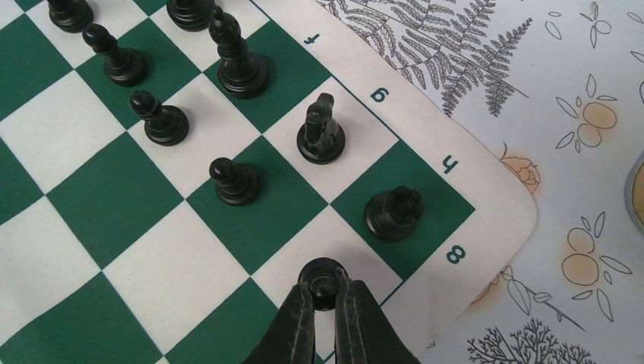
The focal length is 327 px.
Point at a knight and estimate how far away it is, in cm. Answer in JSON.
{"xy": [321, 133], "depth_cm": 9.6}
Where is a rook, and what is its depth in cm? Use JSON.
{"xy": [392, 215], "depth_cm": 9.1}
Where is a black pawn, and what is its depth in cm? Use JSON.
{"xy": [322, 275], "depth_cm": 10.3}
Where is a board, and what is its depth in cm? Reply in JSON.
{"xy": [122, 190], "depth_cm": 11.9}
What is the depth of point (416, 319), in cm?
10.8
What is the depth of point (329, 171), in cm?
12.1
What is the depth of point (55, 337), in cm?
10.7
